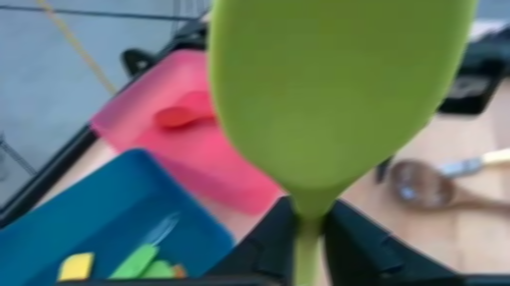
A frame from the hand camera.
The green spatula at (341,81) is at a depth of 8 centimetres.
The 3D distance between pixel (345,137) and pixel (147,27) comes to 311 centimetres.
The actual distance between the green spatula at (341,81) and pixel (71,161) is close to 47 centimetres.
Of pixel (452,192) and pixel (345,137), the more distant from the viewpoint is pixel (452,192).
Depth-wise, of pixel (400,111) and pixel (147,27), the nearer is pixel (400,111).
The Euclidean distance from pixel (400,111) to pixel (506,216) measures 33 centimetres.
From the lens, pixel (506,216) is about 31 centimetres away.
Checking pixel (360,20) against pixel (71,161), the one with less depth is pixel (360,20).
